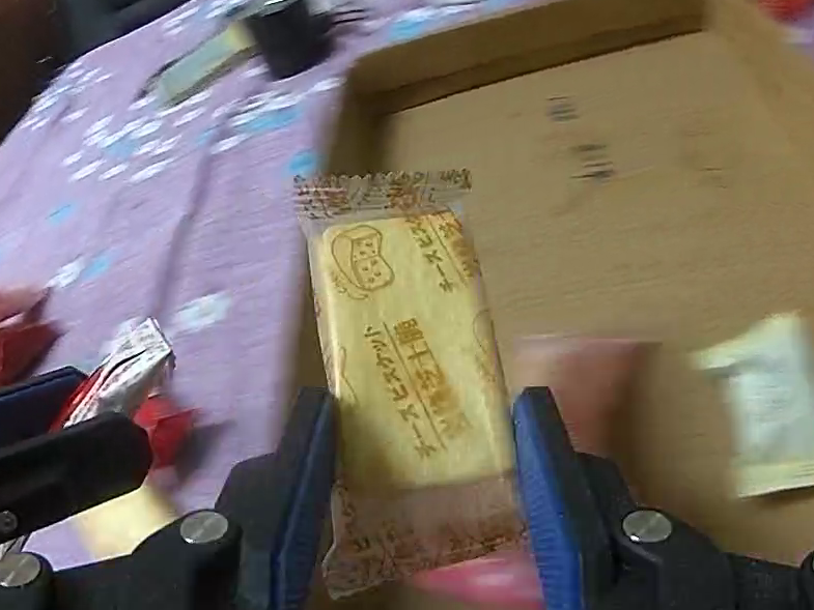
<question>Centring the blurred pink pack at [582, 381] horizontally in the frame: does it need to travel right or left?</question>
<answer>left</answer>
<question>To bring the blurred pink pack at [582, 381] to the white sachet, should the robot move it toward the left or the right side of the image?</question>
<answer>right</answer>
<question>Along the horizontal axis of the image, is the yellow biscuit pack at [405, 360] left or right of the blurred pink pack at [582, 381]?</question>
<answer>left</answer>
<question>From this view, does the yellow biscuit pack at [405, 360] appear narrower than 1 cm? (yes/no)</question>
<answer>no</answer>
